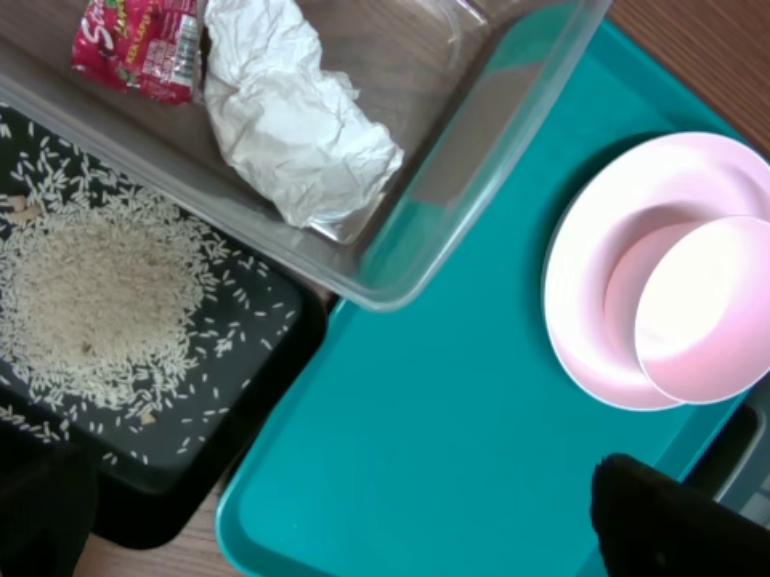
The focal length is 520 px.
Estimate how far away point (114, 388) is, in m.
0.313
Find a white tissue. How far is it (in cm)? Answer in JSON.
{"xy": [318, 157], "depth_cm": 25.8}
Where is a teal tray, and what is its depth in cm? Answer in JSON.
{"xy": [435, 439], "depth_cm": 35.9}
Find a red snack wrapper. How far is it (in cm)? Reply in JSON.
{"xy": [137, 42], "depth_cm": 25.7}
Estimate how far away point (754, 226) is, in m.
0.315
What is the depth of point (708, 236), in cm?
33.5
